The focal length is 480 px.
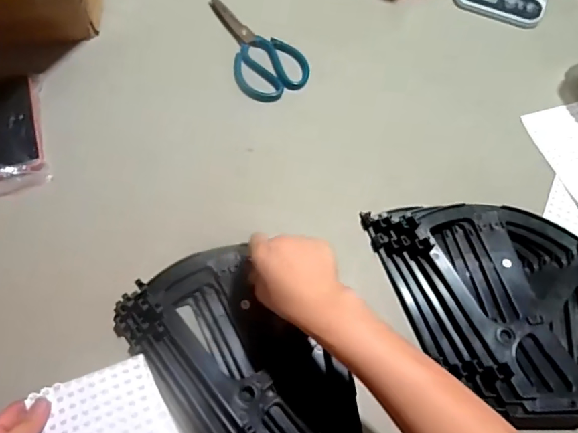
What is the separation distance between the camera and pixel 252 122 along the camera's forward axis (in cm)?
68.3

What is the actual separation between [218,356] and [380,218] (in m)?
0.268

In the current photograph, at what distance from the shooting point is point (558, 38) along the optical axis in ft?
2.774

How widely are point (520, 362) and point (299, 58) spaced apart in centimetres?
50.5

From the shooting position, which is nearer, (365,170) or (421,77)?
(365,170)

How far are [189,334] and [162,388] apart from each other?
6.5 cm

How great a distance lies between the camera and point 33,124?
0.624 m

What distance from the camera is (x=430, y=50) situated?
81.8 centimetres

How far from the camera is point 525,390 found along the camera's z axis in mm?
540

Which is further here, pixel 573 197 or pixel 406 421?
pixel 573 197

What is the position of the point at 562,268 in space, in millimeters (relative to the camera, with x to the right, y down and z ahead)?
(337, 65, 628)

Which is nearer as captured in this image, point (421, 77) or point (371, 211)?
point (371, 211)

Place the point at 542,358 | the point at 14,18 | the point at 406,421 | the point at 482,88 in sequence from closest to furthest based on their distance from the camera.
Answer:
the point at 406,421 → the point at 542,358 → the point at 14,18 → the point at 482,88

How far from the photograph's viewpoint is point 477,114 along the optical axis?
75.5 cm

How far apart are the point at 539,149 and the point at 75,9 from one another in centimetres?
70.1

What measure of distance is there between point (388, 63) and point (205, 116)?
32.5cm

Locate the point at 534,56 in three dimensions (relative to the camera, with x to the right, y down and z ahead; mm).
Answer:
(398, -264, 826)

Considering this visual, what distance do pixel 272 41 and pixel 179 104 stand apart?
18.1 centimetres

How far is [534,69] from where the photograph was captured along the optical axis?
81.4cm

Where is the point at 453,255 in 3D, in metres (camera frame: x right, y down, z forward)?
(0.205, 0.050, 0.629)

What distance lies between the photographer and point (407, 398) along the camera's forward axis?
1.317 feet

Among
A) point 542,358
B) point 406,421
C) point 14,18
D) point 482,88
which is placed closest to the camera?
point 406,421

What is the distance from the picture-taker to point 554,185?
2.347ft
